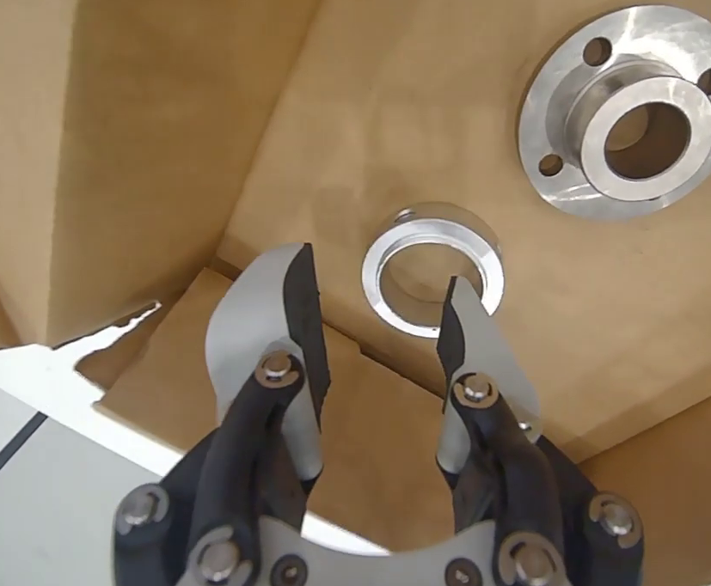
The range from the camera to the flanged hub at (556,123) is 4.2 in.
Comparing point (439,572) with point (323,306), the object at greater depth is point (323,306).
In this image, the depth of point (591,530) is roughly 2.7 in.
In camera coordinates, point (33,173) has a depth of 3.8 in.
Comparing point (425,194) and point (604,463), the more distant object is point (604,463).
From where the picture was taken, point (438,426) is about 6.6 in away.
